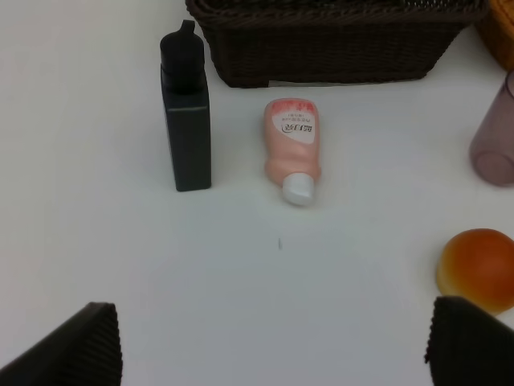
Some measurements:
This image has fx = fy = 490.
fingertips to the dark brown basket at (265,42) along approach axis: 393mm
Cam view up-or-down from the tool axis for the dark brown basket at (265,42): up
